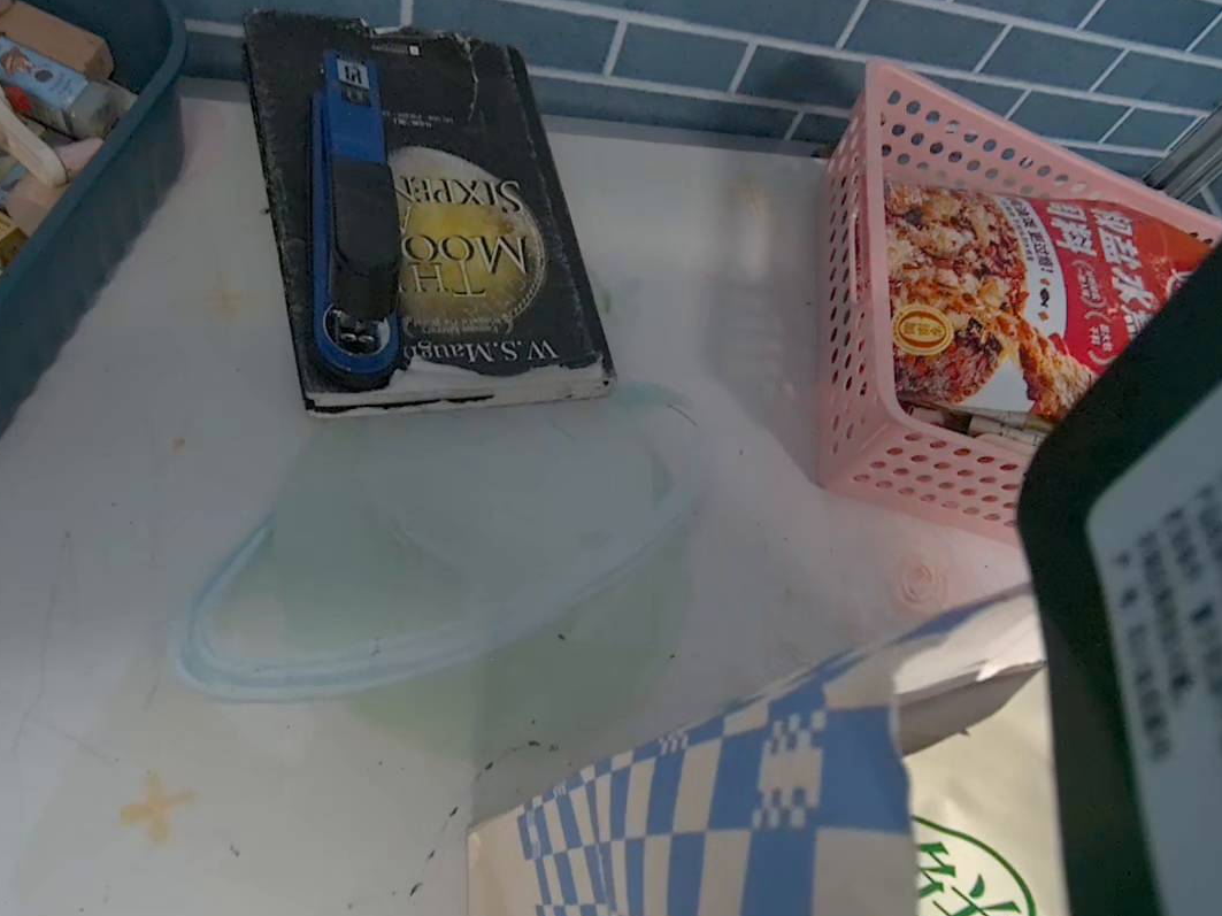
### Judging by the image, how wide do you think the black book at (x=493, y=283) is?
Best guess: 14.7 cm.

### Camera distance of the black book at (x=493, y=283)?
Approximately 38.9 cm.

